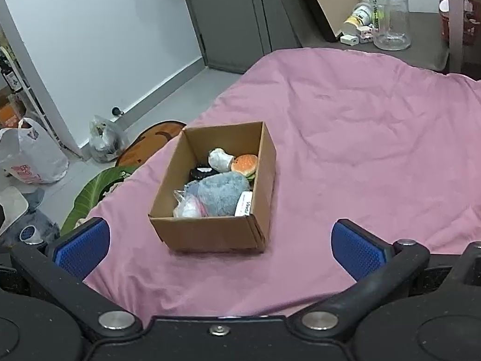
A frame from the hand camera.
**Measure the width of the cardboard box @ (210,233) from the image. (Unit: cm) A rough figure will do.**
Roughly 18 centimeters.

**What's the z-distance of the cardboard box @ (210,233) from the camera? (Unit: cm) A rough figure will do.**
Roughly 47 centimeters.

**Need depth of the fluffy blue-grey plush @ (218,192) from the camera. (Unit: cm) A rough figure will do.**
Roughly 51 centimeters.

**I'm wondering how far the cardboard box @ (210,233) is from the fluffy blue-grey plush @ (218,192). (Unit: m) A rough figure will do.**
Roughly 0.07 meters.

